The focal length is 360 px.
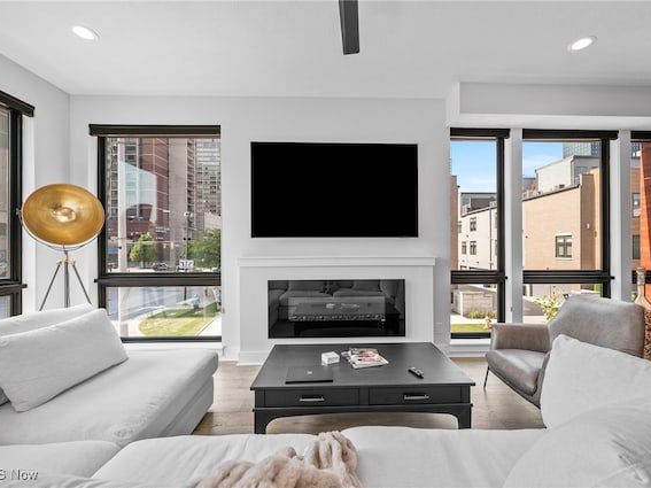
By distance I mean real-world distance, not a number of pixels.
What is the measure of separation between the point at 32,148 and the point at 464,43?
3.75 meters

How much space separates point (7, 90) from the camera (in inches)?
121

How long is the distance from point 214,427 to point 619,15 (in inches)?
148

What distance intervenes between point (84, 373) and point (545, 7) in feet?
11.2

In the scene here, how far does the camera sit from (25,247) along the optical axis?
10.9 feet

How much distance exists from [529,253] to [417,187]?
1.45 metres

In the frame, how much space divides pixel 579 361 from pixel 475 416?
139 centimetres

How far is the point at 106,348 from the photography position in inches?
83.4

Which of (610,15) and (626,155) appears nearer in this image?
(610,15)

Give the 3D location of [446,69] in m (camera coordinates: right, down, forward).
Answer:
(1.05, -1.51, 3.09)

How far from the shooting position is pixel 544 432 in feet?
4.22

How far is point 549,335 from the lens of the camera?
8.63 ft

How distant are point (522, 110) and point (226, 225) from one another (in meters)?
3.09

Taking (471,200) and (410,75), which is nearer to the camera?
(410,75)

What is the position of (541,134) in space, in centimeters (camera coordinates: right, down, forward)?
(230, -116, 376)

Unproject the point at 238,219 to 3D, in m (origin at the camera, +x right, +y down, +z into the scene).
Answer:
(-0.89, -0.25, 3.76)

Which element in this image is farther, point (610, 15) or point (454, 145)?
point (454, 145)

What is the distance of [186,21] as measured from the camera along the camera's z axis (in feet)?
8.15

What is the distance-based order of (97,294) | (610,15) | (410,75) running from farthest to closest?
(97,294) → (410,75) → (610,15)

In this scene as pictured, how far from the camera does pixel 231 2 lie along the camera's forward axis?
2.29 meters

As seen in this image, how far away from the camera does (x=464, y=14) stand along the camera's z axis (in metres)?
2.33

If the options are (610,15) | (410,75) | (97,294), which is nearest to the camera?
(610,15)

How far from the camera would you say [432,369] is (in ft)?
7.11
